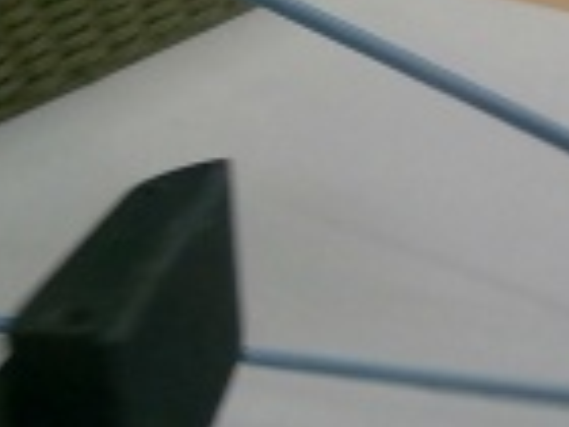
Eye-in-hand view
- Give the depth of the surface at column 75, row 351 relative to the camera.
1) 12.5 centimeters 2) 7.4 centimeters 3) 4.4 centimeters
- 2
- How much distance separates the camera from the surface at column 485, row 54?
1) 31.7 centimeters 2) 69.6 centimeters 3) 47.0 centimeters 4) 103.1 centimeters
- 3
- Please tell me the depth of the surface at column 282, row 217 as seen from the camera.
1) 37.5 centimeters 2) 68.7 centimeters 3) 230.9 centimeters 4) 126.0 centimeters
- 1
- How far back from the lens is the surface at column 119, row 180?
1) 41.7 centimeters 2) 161.6 centimeters 3) 82.1 centimeters
- 1
- In terms of distance from the camera, does the surface at column 209, row 339 exceed the surface at column 95, row 67?
1) Yes 2) No
- 2
- depth of the surface at column 22, row 412
1) 7.7 centimeters 2) 3.9 centimeters 3) 30.2 centimeters 4) 15.2 centimeters
- 1
